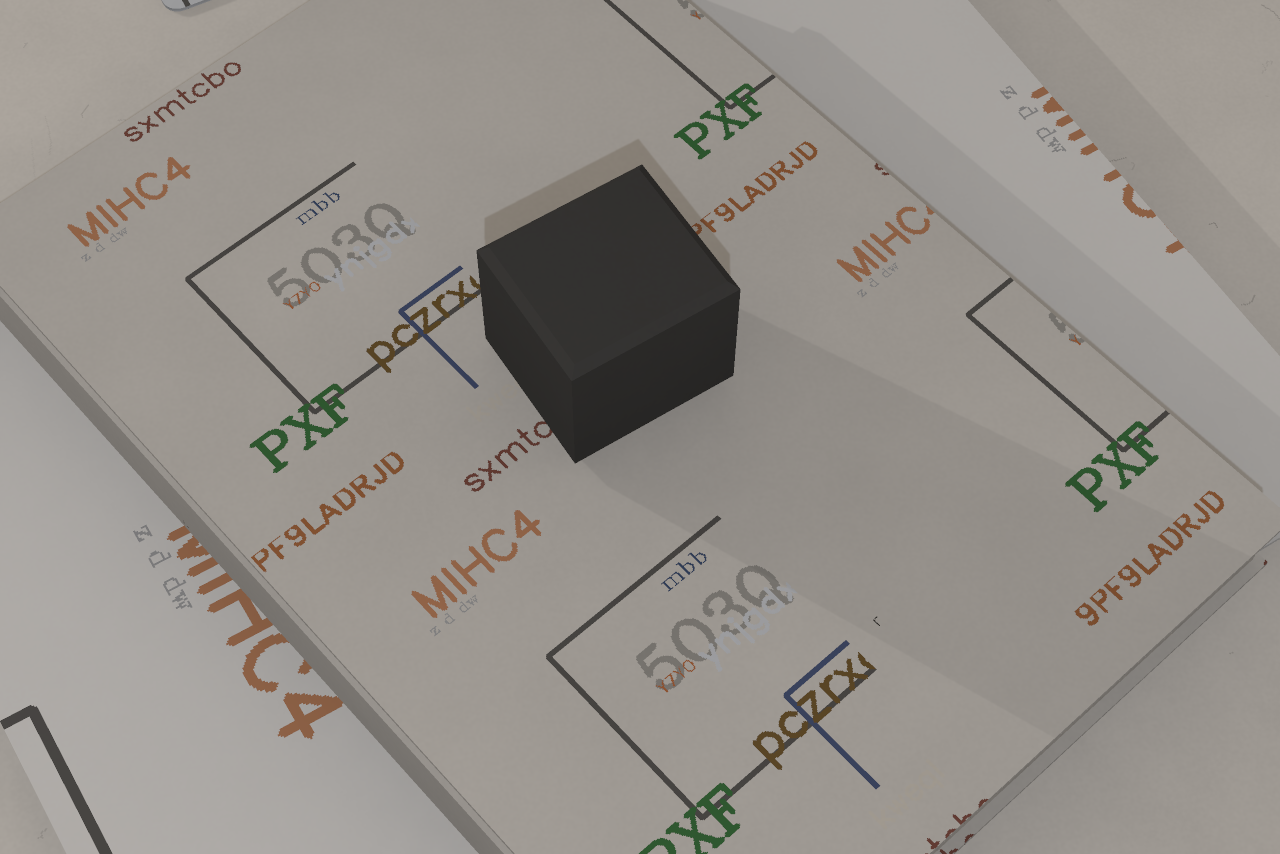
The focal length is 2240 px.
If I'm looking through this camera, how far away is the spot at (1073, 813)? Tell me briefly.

It's roughly 35.7 cm from the lens.

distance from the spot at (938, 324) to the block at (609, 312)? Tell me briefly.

My estimate is 6.3 cm.

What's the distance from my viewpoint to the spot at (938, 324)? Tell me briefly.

Estimated at 37.1 cm.

